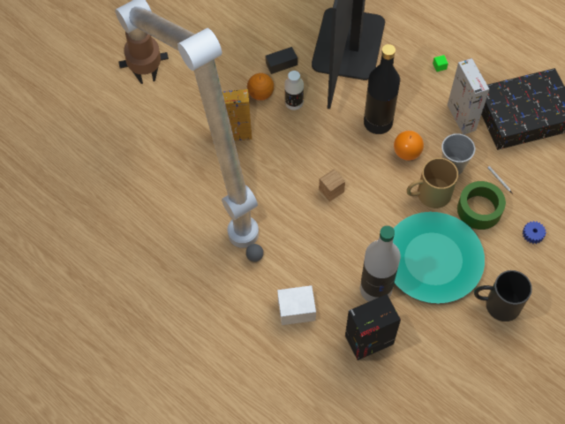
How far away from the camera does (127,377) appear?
204.2 cm

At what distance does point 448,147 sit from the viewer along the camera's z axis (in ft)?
7.388

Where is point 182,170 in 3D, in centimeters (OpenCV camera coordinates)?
(-25.2, -10.5, 228.8)

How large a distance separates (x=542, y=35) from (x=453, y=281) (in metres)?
0.782

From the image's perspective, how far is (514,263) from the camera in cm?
215.8

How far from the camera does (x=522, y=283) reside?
6.748 ft

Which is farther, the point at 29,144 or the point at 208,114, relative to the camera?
the point at 29,144

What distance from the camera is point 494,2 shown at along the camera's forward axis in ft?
8.272

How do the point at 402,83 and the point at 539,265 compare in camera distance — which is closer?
the point at 539,265

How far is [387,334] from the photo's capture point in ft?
6.493

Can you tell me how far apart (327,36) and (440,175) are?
516 mm

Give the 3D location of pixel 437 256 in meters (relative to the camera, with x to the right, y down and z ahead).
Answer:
(0.368, 0.106, 2.164)

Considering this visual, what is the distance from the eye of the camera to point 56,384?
6.684 feet

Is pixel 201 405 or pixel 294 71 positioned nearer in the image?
pixel 201 405

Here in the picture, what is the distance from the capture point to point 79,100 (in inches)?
94.07

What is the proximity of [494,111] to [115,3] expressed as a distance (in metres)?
1.082

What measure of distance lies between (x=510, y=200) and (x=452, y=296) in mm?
306
